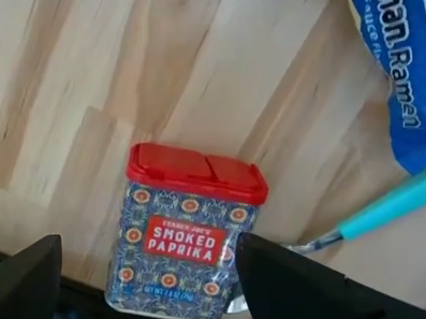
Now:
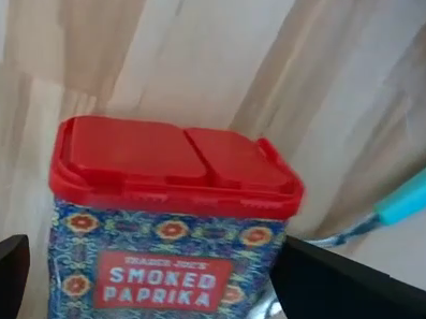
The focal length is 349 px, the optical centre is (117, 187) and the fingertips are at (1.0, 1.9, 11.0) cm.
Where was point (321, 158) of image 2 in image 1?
[298, 186]
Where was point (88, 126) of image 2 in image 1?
[148, 147]
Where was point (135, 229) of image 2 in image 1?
[170, 203]
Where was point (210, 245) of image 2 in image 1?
[212, 218]
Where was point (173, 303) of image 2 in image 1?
[189, 255]
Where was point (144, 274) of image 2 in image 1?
[173, 233]
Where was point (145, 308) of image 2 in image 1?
[172, 257]
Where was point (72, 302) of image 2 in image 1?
[130, 246]
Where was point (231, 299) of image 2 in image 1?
[224, 256]
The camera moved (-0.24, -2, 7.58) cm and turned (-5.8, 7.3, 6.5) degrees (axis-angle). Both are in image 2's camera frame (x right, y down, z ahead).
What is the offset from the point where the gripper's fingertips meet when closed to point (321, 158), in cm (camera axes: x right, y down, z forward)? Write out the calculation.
Same point in image 1: (298, 186)
Lens distortion: small
Without the rotation = (298, 186) rotated by (5.8, -7.3, -6.5) degrees = (243, 134)
Disparity in x = 243 − 321 = -78 px
Pixels from centre = 243 − 117 = 126 px
Depth = (focal length × move right − pixels from centre × move ahead) / disparity = (349 × (-0.24) − 126 × 7.58) / (-78) = (-83.76 − 955.08) / (-78) = -1038.84 / (-78) = 13.3 cm
Right of the camera = (x − centre x) × depth / focal length = (321 − 117) × 13.3 / 349 = 7.8 cm
Down from the camera = (y − centre y) × depth / focal length = (158 − 187) × 13.3 / 349 = -1.1 cm
From the fingertips = (right, down, depth) − fingertips = (7.8, -1.1, 13.3) − (1.0, 1.9, 11.0) = (6.8, -3.0, 2.3) cm
Is that point where the fingertips would close? no
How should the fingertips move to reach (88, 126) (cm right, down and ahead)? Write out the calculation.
Same point in image 1: (148, 147)
Lens distortion: small, but the shift is too small to rely on once the turn is undone
Estimated depth ≈ 10.1 cm
Right of the camera = (x − centre x) × depth / focal length = (88 − 117) × 10.1 / 349 = -0.8 cm
Down from the camera = (y − centre y) × depth / focal length = (126 − 187) × 10.1 / 349 = -1.8 cm
From the fingertips = (right, down, depth) − fingertips = (-0.8, -1.8, 10.1) − (1.0, 1.9, 11.0) = (-1.8, -3.7, -0.9) cm
Is that point where the fingertips would close? no
